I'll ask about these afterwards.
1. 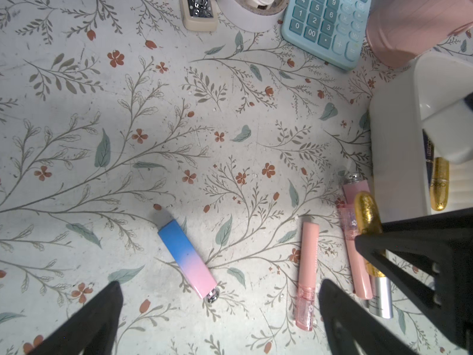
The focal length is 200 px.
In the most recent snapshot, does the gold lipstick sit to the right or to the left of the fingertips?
right
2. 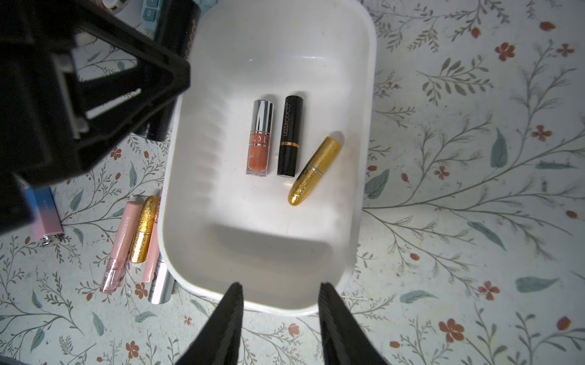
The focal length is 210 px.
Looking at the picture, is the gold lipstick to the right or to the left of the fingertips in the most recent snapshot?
left
